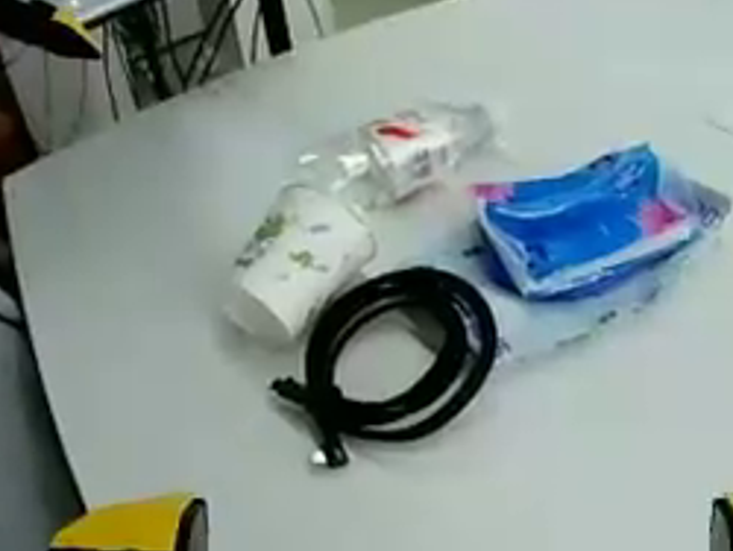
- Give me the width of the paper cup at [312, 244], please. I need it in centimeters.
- 5.8cm
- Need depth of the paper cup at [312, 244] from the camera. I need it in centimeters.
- 34.7cm
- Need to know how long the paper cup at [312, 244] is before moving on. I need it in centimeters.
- 9.3cm
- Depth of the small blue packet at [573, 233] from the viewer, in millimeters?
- 385mm
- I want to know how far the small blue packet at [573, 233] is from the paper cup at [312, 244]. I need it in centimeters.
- 16.1cm
